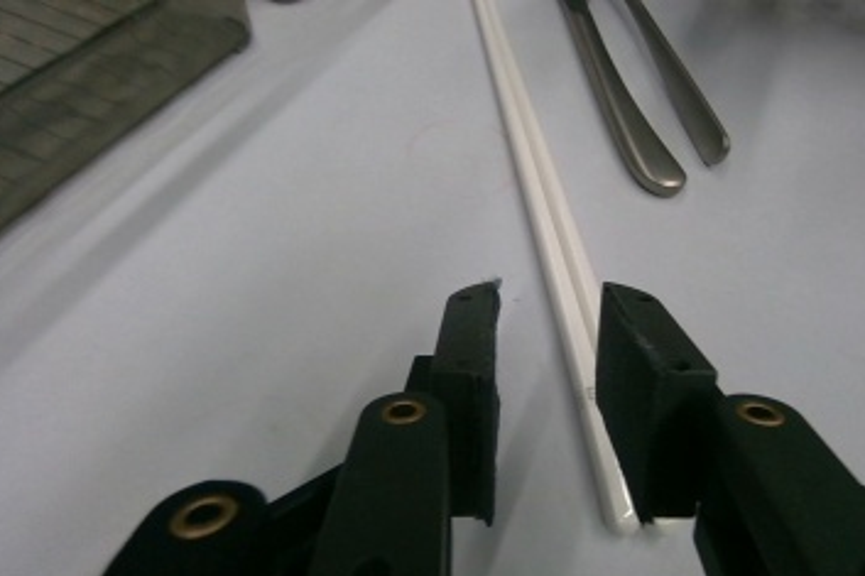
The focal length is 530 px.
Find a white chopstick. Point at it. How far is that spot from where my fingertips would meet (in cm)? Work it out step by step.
Where the fingertips would meet: at (551, 324), depth: about 11.2 cm
White chopstick: at (572, 283), depth: about 16.0 cm
Ahead = object depth - fingertip depth = 16.0 - 11.2 = 4.8 cm
Right of the fingertips: about 1.1 cm
Down from the fingertips: about -1.0 cm
Straight-line distance = sqrt(ahead^2 + right^2 + down^2) = sqrt(4.8^2 + 1.1^2 + (-1.0)^2) = 5.0 cm
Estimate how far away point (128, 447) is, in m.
0.121
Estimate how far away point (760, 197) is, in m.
0.193
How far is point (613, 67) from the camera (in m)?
0.220
